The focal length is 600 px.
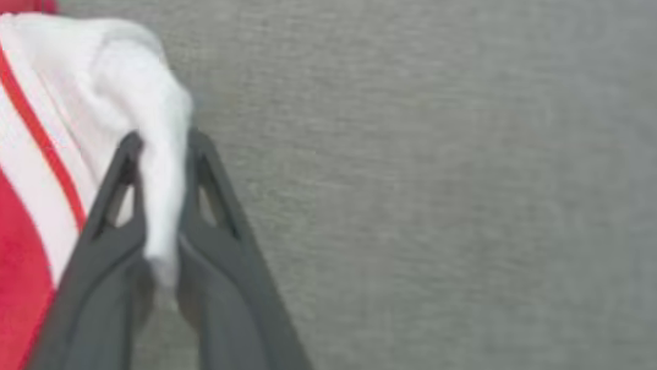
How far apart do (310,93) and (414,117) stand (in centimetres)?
3.7

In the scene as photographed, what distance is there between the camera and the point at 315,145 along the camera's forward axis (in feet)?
0.702

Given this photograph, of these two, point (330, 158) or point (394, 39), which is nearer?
point (330, 158)

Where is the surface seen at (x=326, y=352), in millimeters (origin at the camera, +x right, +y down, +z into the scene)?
(-2, 49, 189)

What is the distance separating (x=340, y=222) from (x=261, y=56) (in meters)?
0.068

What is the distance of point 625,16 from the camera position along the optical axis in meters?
0.274

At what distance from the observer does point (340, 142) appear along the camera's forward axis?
217mm

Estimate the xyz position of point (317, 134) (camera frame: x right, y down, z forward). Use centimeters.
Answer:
(-0.4, -1.8, 21.6)

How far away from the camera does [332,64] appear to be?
0.229m

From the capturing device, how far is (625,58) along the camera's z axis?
26.4 centimetres

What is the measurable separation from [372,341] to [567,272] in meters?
0.069

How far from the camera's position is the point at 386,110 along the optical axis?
0.742 ft

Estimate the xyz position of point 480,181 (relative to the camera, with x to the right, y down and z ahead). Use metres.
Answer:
(0.049, -0.002, 0.224)

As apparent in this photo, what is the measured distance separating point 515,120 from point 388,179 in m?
0.055

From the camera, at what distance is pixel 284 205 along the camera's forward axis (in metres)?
0.202

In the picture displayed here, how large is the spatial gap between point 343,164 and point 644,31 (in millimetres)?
144

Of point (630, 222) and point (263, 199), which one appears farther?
point (630, 222)

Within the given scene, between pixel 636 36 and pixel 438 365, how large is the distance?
0.529 ft

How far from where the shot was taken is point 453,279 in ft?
0.683

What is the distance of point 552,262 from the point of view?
22.0cm
